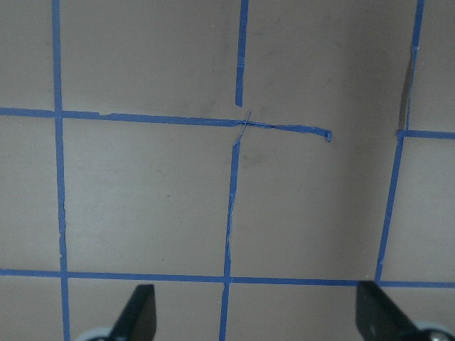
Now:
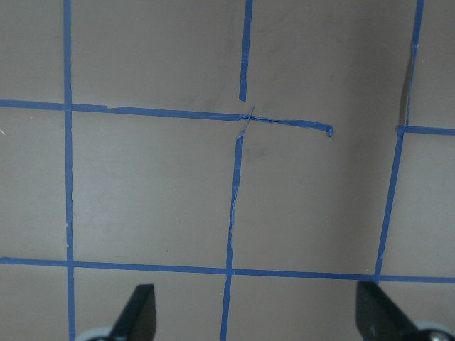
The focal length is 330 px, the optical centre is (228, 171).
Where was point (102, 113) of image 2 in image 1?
[94, 120]
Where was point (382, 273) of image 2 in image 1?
[382, 279]
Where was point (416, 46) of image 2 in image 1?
[417, 48]
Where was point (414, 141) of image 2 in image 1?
[415, 145]
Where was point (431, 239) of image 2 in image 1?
[432, 244]
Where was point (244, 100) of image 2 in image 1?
[240, 105]
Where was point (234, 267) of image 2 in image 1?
[231, 275]
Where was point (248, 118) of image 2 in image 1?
[245, 124]
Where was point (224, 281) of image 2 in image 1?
[222, 290]
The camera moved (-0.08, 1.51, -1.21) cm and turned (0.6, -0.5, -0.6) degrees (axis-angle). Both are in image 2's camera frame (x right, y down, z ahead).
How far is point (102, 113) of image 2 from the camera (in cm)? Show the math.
Same point in image 1: (94, 120)
Lens distortion: small
Corrected for the turn = (94, 120) rotated by (-0.6, 0.5, 0.6) degrees = (98, 122)
Shift in y = 122 − 113 = 9 px, too small to triangulate
Depth ≈ 46.8 cm
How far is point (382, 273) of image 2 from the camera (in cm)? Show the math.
Same point in image 1: (382, 279)
Lens distortion: small
Corrected for the turn = (382, 279) rotated by (-0.6, 0.5, 0.6) degrees = (385, 285)
Shift in y = 285 − 273 = 12 px
Pixels from centre = 285 − 171 = 114 px
Depth = (focal length × move down − pixels from centre × move ahead) ÷ shift = (330 × 1.51 − 114 × (-1.21)) ÷ 12 = (498.3 − (-137.94)) ÷ 12 = 636.24 ÷ 12 = 53.0 cm
